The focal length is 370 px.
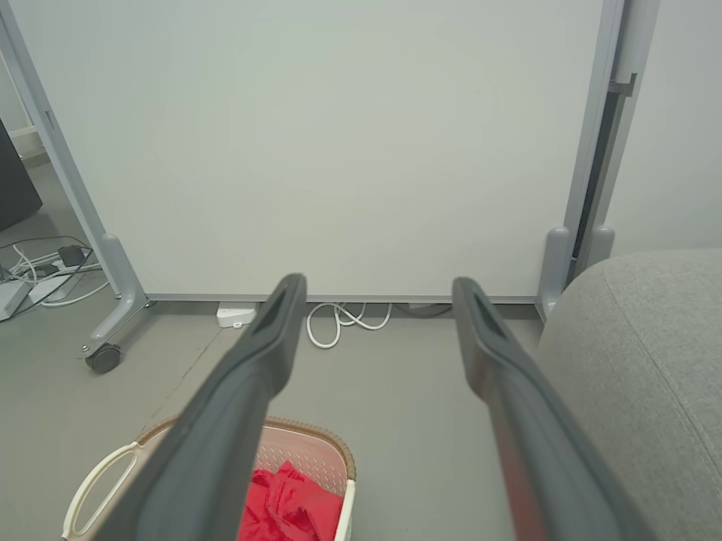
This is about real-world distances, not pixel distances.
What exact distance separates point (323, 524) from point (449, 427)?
32.1 centimetres

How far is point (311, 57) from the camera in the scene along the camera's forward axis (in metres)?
0.584

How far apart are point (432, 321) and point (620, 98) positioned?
1.805 feet

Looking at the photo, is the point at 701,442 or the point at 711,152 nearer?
the point at 701,442

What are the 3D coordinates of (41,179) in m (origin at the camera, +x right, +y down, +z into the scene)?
(-1.940, -0.555, 2.254)

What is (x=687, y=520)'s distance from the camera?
0.635 ft

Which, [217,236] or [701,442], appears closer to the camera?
[701,442]

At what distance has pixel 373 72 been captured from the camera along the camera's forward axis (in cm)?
58.0

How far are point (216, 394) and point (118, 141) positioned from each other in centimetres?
82.6

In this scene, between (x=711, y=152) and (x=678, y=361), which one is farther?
(x=711, y=152)

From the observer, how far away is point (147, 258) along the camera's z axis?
2.827 feet

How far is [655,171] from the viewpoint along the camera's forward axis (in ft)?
1.912

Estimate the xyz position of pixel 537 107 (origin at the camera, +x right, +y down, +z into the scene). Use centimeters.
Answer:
(28.1, -26.1, 56.6)

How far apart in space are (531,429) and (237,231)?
78.2 cm

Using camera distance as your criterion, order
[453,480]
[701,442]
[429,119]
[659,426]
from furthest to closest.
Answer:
[429,119]
[453,480]
[659,426]
[701,442]

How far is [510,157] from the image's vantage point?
2.012ft

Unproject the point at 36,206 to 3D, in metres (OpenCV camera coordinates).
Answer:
(-1.657, -0.328, 1.897)

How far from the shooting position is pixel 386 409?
0.657 meters

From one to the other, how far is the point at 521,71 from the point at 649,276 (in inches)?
14.75

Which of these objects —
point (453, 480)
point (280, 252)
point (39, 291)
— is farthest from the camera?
point (39, 291)

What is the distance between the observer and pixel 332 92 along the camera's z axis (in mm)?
606

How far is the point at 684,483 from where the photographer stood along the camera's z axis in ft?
0.671

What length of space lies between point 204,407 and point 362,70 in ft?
2.028
